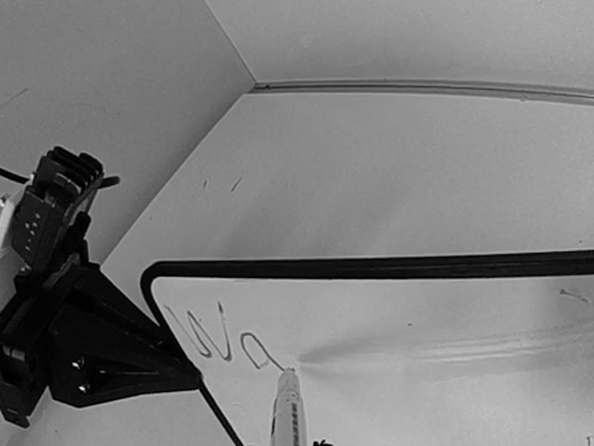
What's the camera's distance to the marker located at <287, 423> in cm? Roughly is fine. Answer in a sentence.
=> Its depth is about 10 cm.
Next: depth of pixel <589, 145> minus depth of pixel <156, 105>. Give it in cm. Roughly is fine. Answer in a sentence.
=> Depth difference is -30 cm.
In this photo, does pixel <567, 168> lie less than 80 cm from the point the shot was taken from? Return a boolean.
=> true
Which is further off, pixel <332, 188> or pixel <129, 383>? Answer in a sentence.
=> Pixel <332, 188> is the farther one.
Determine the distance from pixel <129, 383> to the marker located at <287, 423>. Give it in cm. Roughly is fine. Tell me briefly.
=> 16 cm or so.
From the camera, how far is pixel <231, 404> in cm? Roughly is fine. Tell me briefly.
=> 23 cm from the camera.
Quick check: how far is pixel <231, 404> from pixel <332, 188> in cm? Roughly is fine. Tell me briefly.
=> About 32 cm apart.
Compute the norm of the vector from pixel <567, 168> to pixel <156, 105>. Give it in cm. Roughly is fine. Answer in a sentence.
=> The distance is about 57 cm.
